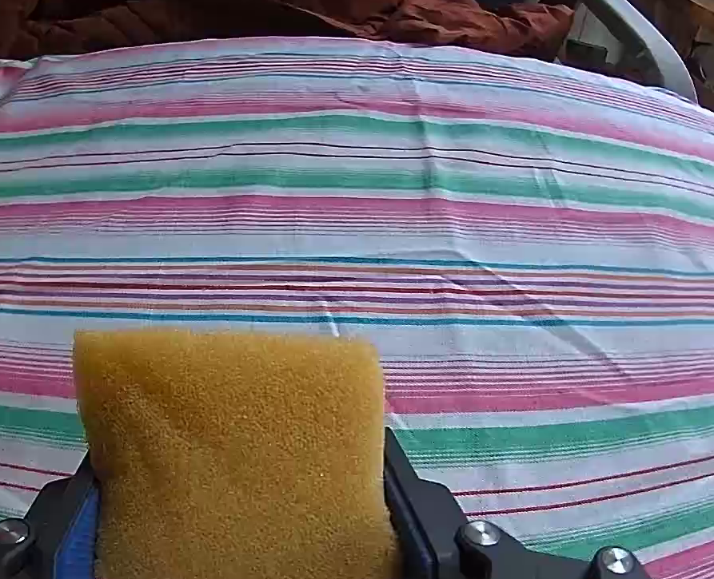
Operator: How far does the camera sit from the spot at pixel (x=551, y=132)? Roughly is fine. Answer in a sentence.
Robot: The z-distance from the camera to the spot at pixel (x=551, y=132) is 29 centimeters.
Operator: What depth does the camera see the spot at pixel (x=108, y=47) at? Roughly is fine. Answer in a sentence.
Robot: The camera sees the spot at pixel (x=108, y=47) at a depth of 38 centimeters.
Operator: From this vantage point, how far off is the spot at pixel (x=586, y=388)? Roughly is fine. Answer in a sentence.
Robot: The scene depth at the spot at pixel (x=586, y=388) is 20 centimeters.
Operator: what depth is the spot at pixel (x=643, y=480) at
Roughly is fine. Answer in a sentence.
Robot: Seen from the camera, the spot at pixel (x=643, y=480) lies at a depth of 17 centimeters.
